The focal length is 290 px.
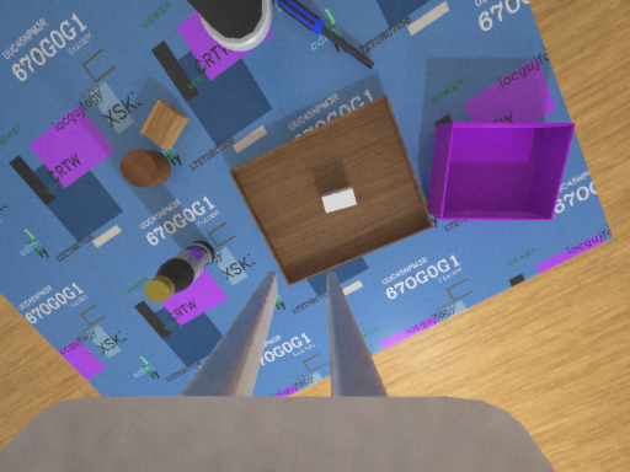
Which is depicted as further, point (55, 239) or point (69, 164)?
point (55, 239)

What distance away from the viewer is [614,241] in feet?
3.77

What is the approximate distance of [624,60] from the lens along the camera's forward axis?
973mm

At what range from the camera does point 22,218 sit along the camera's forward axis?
465 millimetres

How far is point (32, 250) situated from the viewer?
0.48 m

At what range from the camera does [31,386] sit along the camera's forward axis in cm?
141.1

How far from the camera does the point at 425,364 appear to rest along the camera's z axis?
1327 millimetres

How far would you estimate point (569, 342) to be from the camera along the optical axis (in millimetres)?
1279

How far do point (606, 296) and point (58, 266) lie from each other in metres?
1.79

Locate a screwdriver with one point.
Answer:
[320,27]

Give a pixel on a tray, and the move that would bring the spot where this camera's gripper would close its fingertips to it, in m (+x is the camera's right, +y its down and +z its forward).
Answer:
(327, 167), offset (0.026, -0.125, 0.272)

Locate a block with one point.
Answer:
(338,199)

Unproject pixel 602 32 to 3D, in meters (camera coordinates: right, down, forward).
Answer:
(0.930, -0.659, 0.952)

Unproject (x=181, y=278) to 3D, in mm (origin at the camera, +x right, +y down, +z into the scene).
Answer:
(-169, 54, 372)

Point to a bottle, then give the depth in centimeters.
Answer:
(180, 272), 37.3 centimeters

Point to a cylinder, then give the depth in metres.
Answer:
(145, 167), 0.400 metres

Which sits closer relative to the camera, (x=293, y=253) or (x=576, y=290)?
(x=293, y=253)

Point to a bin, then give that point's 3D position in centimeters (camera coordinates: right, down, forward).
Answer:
[498, 170], at (26.6, -9.5, 42.6)

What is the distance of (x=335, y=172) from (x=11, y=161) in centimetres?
48.4

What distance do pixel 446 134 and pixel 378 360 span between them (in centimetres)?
117.9

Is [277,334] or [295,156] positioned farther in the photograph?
[277,334]

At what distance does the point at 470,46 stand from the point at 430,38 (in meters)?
0.05

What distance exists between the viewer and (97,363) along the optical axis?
0.54 m
